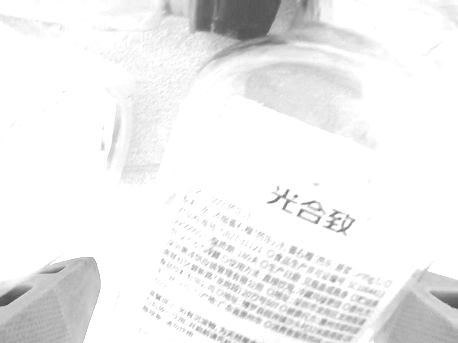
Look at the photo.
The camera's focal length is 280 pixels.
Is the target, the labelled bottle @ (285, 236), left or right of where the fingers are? Pretty sure it's right.
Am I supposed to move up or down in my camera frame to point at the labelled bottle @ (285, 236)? Needs to go up.
